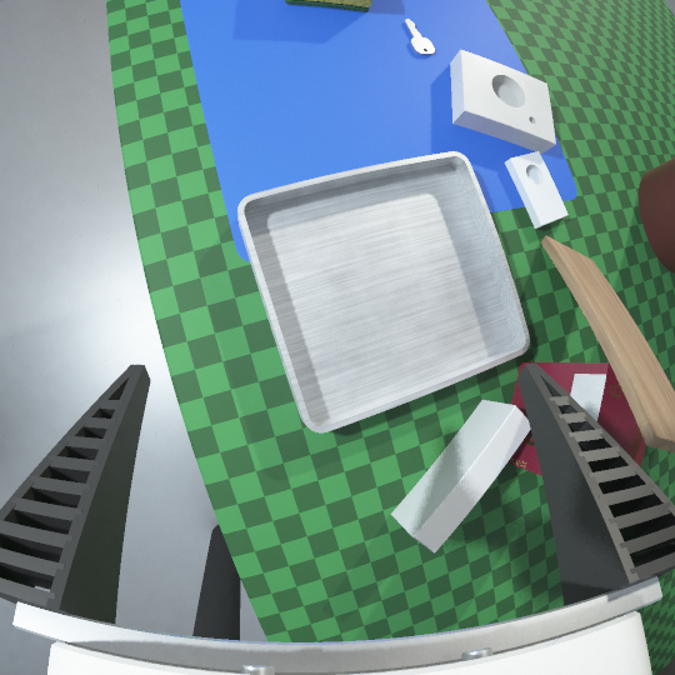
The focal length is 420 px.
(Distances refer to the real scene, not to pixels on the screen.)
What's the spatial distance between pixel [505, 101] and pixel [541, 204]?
9.6 centimeters
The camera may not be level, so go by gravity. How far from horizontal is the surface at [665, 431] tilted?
42°
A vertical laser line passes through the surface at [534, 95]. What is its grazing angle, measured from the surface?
90°
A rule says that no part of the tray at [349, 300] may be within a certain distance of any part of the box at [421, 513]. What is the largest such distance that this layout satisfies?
2.4 centimeters
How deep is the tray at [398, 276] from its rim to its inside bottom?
1.7 centimeters
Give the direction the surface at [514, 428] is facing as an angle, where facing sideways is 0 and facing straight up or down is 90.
90°
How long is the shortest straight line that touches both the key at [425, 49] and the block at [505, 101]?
1.7 centimeters
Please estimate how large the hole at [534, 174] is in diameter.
1.8 centimeters
